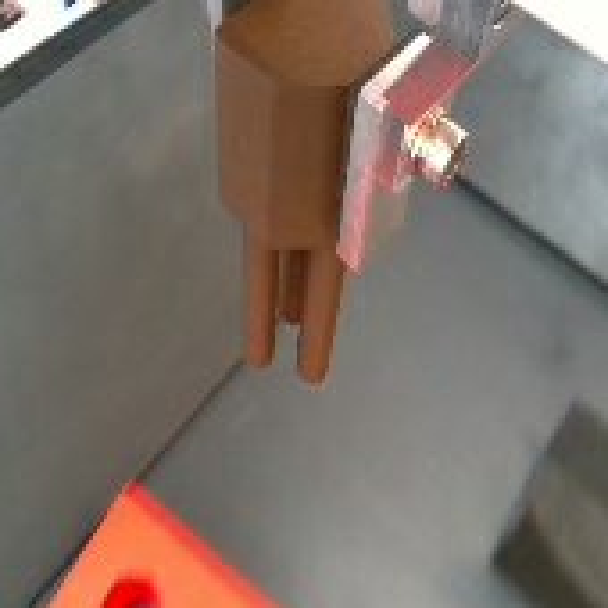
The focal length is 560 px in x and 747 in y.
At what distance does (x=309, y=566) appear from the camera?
386 millimetres

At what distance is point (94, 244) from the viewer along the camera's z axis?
0.375m

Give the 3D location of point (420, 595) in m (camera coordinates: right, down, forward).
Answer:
(0.077, 0.146, 0.382)

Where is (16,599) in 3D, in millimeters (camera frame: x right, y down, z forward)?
(-186, 143, 352)

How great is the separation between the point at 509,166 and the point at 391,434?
232 mm

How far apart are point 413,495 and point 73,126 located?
306 mm

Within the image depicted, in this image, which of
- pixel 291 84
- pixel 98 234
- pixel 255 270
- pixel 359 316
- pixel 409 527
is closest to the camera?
pixel 291 84

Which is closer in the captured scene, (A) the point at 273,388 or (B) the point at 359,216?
(B) the point at 359,216

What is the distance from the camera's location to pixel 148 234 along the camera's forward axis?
398 millimetres

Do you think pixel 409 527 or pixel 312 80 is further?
pixel 409 527

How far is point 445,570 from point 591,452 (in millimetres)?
124

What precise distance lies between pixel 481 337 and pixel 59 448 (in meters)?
0.335

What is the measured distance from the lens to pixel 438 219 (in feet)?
1.757

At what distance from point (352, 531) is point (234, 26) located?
0.323 metres

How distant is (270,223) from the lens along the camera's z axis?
0.137 m

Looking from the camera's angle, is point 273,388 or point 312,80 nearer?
point 312,80

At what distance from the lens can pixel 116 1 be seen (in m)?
0.405

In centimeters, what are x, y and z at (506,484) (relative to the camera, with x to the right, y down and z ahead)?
(14.7, 9.9, 42.1)

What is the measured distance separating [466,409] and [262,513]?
0.170 meters

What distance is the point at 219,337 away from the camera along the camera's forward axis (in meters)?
0.434

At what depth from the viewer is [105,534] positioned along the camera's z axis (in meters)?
0.337

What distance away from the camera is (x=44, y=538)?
1.185 ft

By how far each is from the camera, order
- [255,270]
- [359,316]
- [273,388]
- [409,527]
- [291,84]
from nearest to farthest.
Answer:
[291,84] → [255,270] → [409,527] → [273,388] → [359,316]
